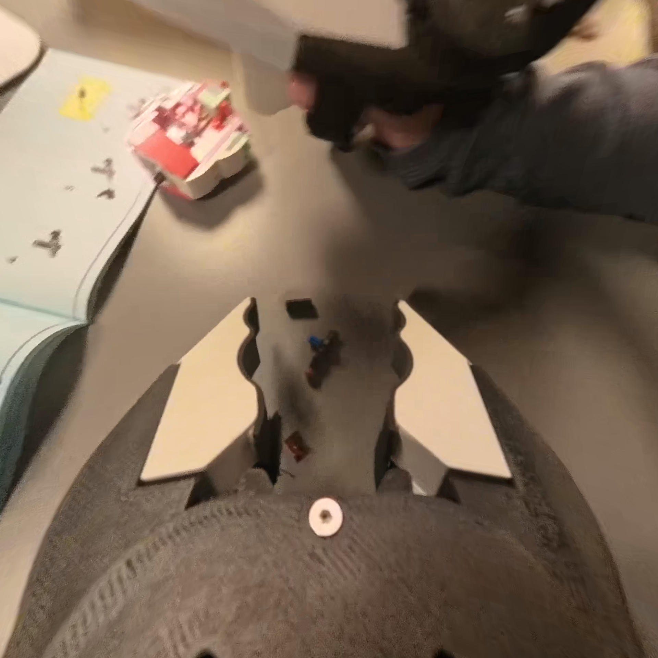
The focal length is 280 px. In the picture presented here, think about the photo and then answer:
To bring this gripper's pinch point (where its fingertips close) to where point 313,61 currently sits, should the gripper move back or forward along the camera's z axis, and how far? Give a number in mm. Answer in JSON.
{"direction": "back", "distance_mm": 55}

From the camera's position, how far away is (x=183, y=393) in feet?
0.261

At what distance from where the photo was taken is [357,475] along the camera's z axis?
0.150 metres

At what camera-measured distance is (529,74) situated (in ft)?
0.471

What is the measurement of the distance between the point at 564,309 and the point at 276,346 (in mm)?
190

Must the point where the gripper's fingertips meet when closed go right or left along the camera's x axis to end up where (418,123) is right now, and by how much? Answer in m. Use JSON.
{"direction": "right", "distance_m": 0.047}

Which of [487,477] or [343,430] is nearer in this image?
[487,477]

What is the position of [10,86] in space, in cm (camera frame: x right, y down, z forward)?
(-23.6, -17.9, 20.4)

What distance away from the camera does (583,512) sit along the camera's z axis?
0.055 meters

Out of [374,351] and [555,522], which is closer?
[555,522]

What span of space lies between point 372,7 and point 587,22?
333mm

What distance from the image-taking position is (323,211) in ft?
0.630

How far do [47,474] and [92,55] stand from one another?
0.989 feet

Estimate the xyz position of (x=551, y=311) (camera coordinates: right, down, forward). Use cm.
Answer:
(14.7, -1.2, 18.3)

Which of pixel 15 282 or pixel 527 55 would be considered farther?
pixel 15 282

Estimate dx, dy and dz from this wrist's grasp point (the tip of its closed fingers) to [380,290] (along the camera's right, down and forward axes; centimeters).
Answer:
(3.3, -1.0, 2.7)

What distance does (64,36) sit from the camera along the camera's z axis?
219 millimetres

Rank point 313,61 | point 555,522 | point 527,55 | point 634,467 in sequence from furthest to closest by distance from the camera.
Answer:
point 634,467 > point 527,55 > point 313,61 > point 555,522

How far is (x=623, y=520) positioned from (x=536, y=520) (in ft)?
0.556

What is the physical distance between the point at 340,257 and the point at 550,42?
0.455ft

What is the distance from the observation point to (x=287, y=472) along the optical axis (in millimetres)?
148

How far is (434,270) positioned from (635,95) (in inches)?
4.94

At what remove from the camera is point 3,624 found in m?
0.124

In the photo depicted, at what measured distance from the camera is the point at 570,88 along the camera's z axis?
143 mm

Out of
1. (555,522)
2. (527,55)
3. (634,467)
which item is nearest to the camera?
(555,522)

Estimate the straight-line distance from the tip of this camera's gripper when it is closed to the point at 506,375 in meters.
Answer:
0.118

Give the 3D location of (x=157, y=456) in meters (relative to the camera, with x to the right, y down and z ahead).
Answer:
(-0.040, 0.029, 0.064)
